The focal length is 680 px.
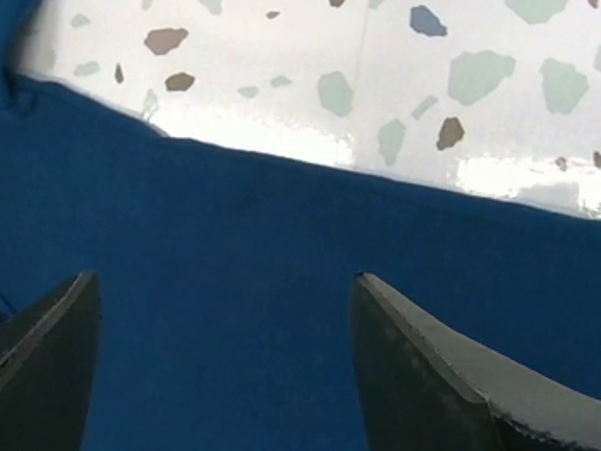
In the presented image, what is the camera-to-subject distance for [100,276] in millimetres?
298

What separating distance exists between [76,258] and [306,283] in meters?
0.110

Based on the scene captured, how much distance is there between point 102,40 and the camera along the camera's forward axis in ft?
0.984

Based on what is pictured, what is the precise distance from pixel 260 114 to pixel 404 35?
64mm

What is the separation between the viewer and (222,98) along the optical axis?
28.1cm

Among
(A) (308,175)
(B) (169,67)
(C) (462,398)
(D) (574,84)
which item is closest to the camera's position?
(C) (462,398)

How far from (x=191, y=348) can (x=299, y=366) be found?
0.048 metres

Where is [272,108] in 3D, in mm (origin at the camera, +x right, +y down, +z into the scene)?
(-12, -47, 275)

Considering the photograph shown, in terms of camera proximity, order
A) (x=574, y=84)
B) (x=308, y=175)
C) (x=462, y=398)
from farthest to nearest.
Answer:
(x=308, y=175)
(x=574, y=84)
(x=462, y=398)

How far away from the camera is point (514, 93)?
0.246 metres

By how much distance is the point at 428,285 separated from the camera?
255 millimetres

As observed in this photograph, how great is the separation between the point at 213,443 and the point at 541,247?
0.495 ft

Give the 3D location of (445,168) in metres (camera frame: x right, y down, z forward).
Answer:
(0.053, -0.021, 0.254)

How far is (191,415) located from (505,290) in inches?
5.39

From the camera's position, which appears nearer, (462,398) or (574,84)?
(462,398)

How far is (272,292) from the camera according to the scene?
274 millimetres

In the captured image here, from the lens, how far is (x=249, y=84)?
27.7 centimetres

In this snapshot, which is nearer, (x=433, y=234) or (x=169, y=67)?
(x=433, y=234)

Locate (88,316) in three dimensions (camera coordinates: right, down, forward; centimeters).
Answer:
(-4.3, 1.8, 13.3)

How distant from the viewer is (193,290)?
28.4cm

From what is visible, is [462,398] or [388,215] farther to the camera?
[388,215]

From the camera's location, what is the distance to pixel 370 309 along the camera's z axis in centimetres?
13.1

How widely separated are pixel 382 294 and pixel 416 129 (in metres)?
0.138
